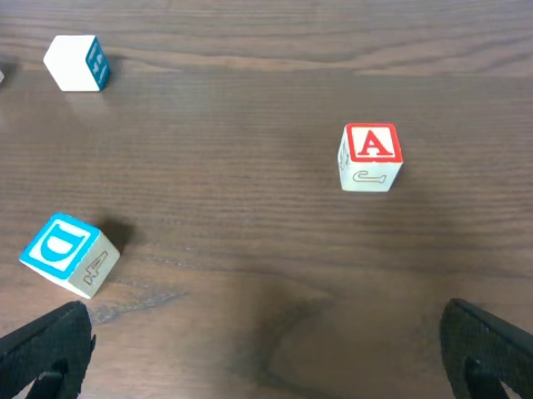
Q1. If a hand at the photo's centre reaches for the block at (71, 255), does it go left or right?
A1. left

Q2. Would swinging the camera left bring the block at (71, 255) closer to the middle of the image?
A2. yes

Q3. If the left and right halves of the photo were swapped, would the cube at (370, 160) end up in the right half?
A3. no

